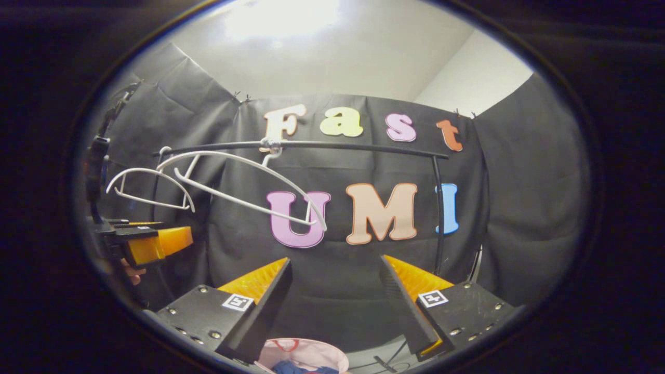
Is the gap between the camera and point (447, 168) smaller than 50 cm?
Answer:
no
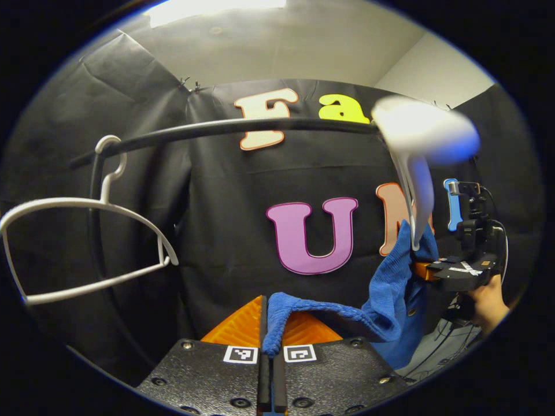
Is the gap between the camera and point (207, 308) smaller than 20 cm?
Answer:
no
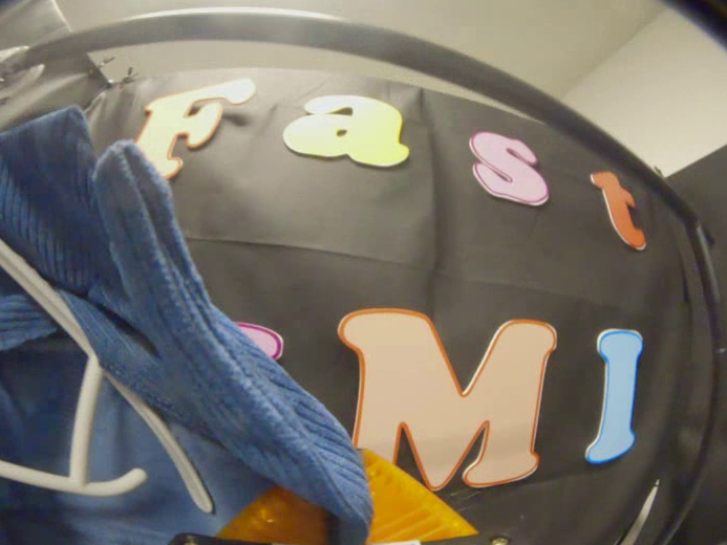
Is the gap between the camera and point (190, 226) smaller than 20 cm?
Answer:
no
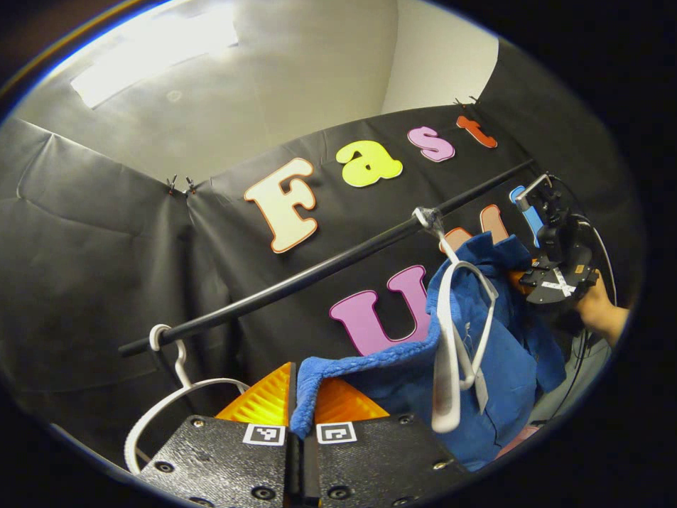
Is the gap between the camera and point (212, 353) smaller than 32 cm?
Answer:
no
